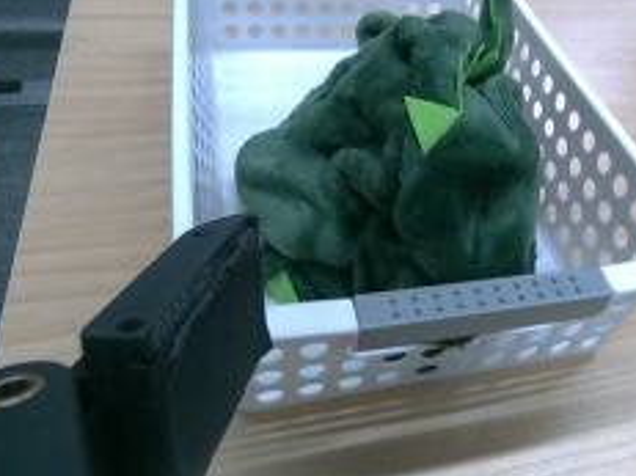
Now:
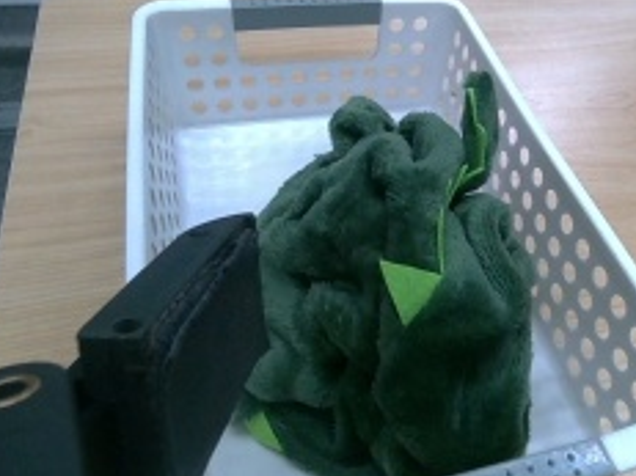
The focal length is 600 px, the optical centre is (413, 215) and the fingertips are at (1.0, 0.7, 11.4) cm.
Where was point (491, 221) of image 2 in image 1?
[506, 87]
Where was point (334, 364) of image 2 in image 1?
[355, 222]
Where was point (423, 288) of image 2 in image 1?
[443, 121]
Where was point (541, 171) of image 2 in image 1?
[551, 79]
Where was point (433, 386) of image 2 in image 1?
[450, 206]
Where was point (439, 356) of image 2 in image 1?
[455, 176]
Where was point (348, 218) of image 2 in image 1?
[375, 79]
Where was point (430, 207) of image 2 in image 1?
[451, 59]
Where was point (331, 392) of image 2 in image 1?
[352, 245]
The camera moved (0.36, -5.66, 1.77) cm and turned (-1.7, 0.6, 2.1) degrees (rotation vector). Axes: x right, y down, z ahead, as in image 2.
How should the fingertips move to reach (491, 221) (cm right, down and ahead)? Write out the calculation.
Match in image 1: (506, 87)
Lens distortion: small
Corrected for the turn = (506, 87) rotated by (1.7, -0.6, -2.1) degrees = (495, 65)
Shift in y = 65 - 221 = -156 px
Pixels from centre = 65 - 215 = -150 px
Depth = (focal length · move down - pixels from centre · move ahead) / shift = (600 · (-5.66) - (-150) · 1.77) / (-156) = (-3396 - (-265.5)) / (-156) = -3130.5 / (-156) = 20.1 cm
Right of the camera = (x - centre x) · depth / focal length = (491 - 413) · 20.1 / 600 = 2.6 cm
Down from the camera = (y - centre y) · depth / focal length = (221 - 215) · 20.1 / 600 = 0.2 cm
Offset = (right, down, depth) - fingertips = (2.6, 0.2, 20.1) - (1.0, 0.7, 11.4) = (1.6, -0.5, 8.7) cm
Would the fingertips close on that exact spot? no
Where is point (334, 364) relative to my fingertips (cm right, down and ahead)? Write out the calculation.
Match in image 1: (355, 222)
Lens distortion: small
Corrected for the turn = (355, 222) rotated by (1.7, -0.6, -2.1) degrees = (349, 206)
Shift in y = 206 - 364 = -158 px
Pixels from centre = 206 - 215 = -9 px
Depth = (focal length · move down - pixels from centre · move ahead) / shift = (600 · (-5.66) - (-9) · 1.77) / (-158) = (-3396 - (-15.93)) / (-158) = -3380.07 / (-158) = 21.4 cm
Right of the camera = (x - centre x) · depth / focal length = (334 - 413) · 21.4 / 600 = -2.8 cm
Down from the camera = (y - centre y) · depth / focal length = (364 - 215) · 21.4 / 600 = 5.3 cm
Offset = (right, down, depth) - fingertips = (-2.8, 5.3, 21.4) - (1.0, 0.7, 11.4) = (-3.8, 4.6, 10.0) cm
Would the fingertips close on that exact spot? no
